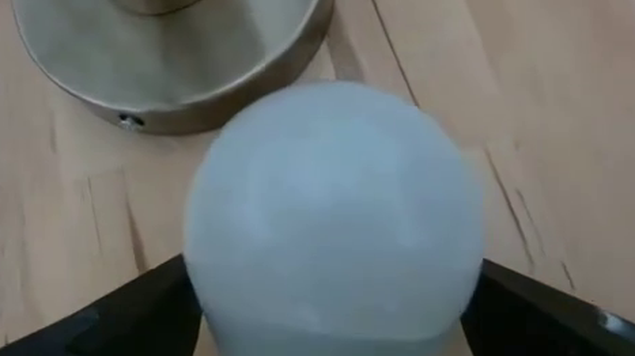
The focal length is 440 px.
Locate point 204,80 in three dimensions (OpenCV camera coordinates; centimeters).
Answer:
(-3.2, -2.7, 12.1)

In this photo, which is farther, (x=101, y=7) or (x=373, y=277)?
(x=101, y=7)

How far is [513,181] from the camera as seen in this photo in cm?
13.5

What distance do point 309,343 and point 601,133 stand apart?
11.2 cm

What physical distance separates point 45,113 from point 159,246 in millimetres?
68

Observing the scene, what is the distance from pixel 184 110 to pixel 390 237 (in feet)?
0.23

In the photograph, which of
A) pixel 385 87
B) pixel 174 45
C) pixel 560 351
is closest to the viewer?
pixel 560 351

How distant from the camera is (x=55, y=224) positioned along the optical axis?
0.14m

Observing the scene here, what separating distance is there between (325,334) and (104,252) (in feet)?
0.31

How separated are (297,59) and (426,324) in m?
0.08

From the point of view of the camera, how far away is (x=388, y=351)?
0.08m

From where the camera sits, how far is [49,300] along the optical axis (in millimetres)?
138

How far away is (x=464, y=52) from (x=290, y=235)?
0.10m

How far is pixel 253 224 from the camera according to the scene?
8.2 cm

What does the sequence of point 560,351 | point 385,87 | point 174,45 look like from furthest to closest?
point 385,87 → point 174,45 → point 560,351

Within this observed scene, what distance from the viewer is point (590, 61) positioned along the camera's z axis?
0.461 ft

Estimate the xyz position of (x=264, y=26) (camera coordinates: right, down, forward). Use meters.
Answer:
(-0.015, -0.043, 0.124)

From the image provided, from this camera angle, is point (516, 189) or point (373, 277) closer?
point (373, 277)

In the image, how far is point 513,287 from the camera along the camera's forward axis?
0.276 ft

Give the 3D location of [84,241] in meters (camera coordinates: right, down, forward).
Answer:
(-0.078, 0.021, 0.141)

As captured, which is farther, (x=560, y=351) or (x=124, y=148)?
(x=124, y=148)

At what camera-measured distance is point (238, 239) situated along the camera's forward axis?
82 mm

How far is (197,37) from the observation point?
0.12m
